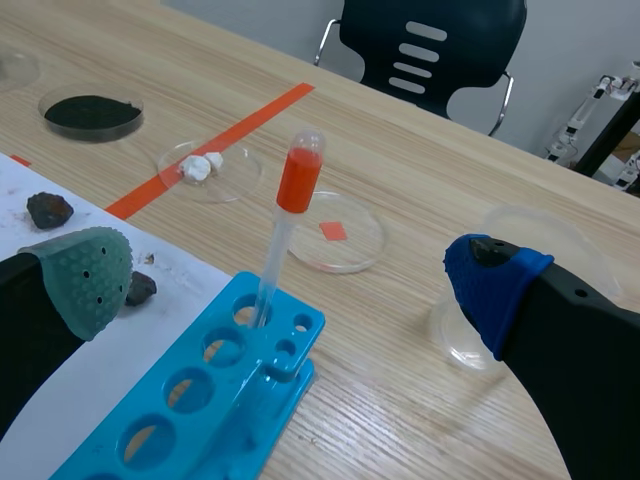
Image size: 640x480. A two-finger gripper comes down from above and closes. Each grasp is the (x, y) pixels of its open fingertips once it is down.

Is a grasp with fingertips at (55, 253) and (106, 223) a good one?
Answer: No

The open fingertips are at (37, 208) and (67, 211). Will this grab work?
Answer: No

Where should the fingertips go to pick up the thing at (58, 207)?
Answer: [[28, 195], [69, 235]]

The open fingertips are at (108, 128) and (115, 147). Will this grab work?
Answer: Yes

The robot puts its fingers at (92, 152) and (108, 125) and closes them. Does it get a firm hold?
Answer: Yes

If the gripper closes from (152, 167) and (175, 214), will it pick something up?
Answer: No

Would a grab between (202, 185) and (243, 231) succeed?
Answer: No

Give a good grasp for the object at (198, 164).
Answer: [[162, 179], [240, 161]]

